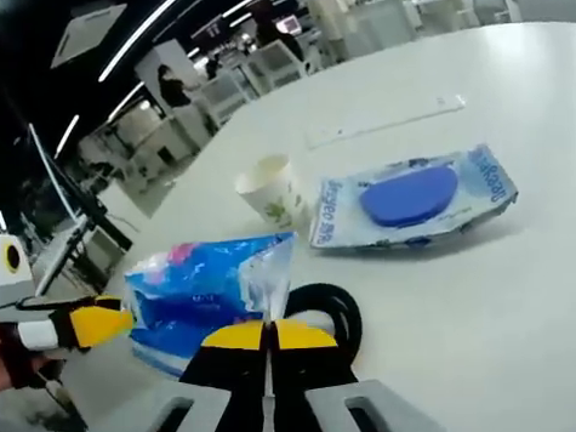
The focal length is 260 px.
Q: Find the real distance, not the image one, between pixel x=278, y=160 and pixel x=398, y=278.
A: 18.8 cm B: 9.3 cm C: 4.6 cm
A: A
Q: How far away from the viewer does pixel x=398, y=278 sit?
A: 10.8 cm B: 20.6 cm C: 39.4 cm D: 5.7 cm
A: B
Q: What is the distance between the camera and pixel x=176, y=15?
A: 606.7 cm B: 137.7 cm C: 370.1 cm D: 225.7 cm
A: C
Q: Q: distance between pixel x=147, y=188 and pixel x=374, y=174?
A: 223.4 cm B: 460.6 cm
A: B
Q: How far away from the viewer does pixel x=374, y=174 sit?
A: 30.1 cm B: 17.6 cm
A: A
